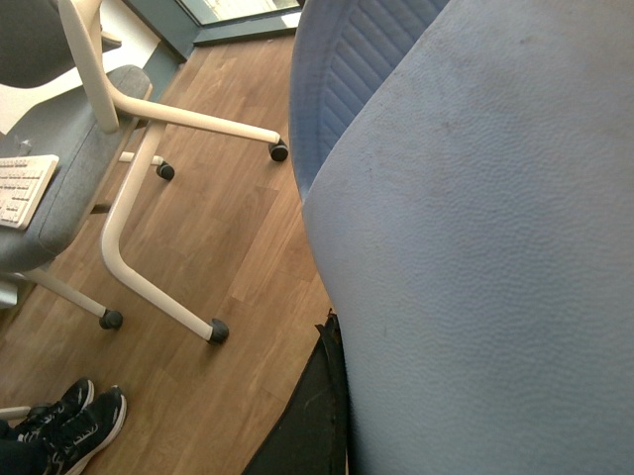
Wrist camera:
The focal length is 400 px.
The distance from the camera to the spot at pixel (242,97) is 1.251 metres.
The direct distance between the chair at (150,115) and the shoe at (92,433) works out to 0.684 metres.
Out of the shoe at (92,433) and the chair at (150,115), closest to the camera is the chair.
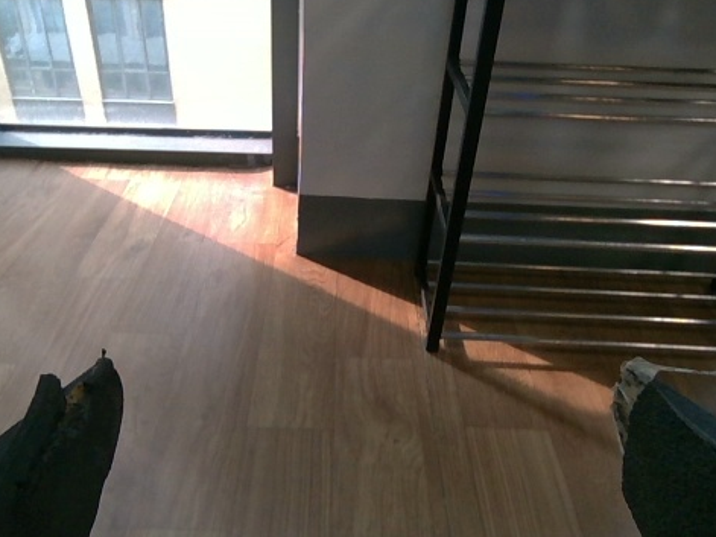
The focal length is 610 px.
The distance from the camera to the spot at pixel (98,212) is 1.132 metres.
The direct distance between the spot at pixel (98,212) and the spot at pixel (63,341) works out to 0.392 metres.
Out of the spot at pixel (3,228) and the spot at pixel (234,355), closest to the camera is the spot at pixel (234,355).
